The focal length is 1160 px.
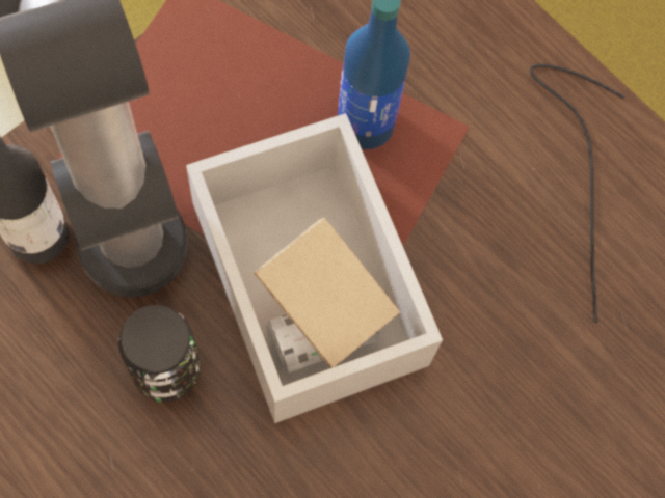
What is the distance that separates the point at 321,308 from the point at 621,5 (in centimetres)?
165.8

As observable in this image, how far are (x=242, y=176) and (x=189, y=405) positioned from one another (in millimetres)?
283

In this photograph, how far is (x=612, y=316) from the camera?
4.764 feet

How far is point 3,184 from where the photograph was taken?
123.9cm

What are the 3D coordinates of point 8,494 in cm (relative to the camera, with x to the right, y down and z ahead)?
(-37.2, 28.3, 134.5)

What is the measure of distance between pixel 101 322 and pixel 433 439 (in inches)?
16.79

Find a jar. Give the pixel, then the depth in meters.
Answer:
[160, 353], 1.261 meters

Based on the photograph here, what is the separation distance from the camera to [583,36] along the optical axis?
8.699ft

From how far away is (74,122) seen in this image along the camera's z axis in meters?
1.064

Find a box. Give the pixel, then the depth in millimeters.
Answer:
(326,293), 1314 millimeters

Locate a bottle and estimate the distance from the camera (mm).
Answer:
(16, 195), 1256 mm

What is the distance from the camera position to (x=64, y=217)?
146.2 cm

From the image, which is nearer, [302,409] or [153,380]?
[153,380]

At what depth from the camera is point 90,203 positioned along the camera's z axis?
1.225 meters

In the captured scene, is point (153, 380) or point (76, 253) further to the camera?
point (76, 253)

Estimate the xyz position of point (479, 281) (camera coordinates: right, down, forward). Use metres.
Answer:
(0.185, 0.041, 1.459)

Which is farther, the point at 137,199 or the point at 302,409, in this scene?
the point at 302,409

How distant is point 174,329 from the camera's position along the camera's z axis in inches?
50.02

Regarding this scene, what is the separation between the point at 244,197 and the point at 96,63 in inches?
19.71

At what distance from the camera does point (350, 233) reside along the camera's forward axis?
1468 millimetres
